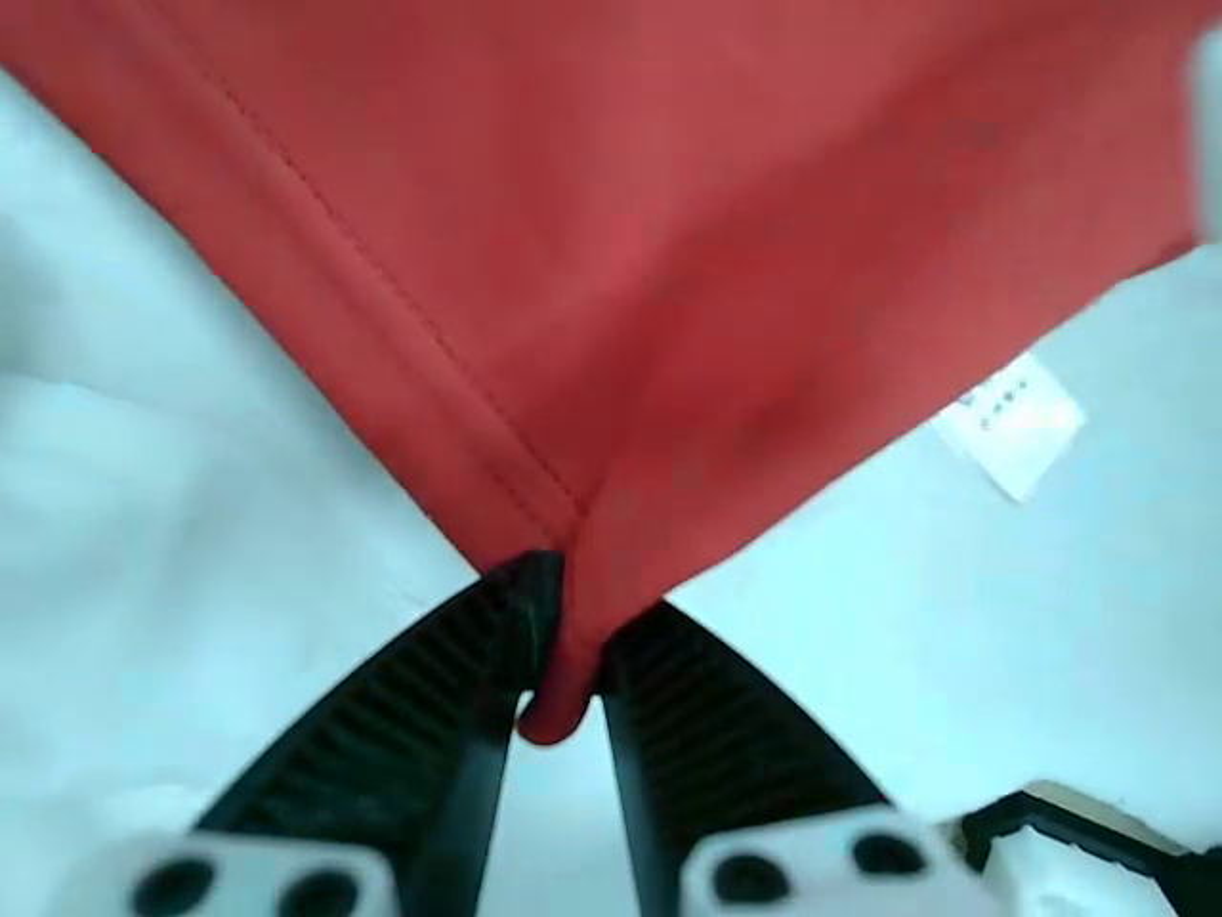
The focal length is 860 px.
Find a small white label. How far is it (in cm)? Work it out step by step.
Pixel: (1009, 425)
Opposite edges: (976, 464), (1053, 374)
Apparent span = sqrt((1053 - 976)^2 + (464 - 374)^2) = 118 px
Physical span ≈ 2.2 cm
Distance from the camera = focal length * physical span / apparent span = 860 * 2.2 / 118 = 16.0 cm
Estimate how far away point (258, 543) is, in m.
0.165
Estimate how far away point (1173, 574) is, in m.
0.184
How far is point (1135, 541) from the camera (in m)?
0.179
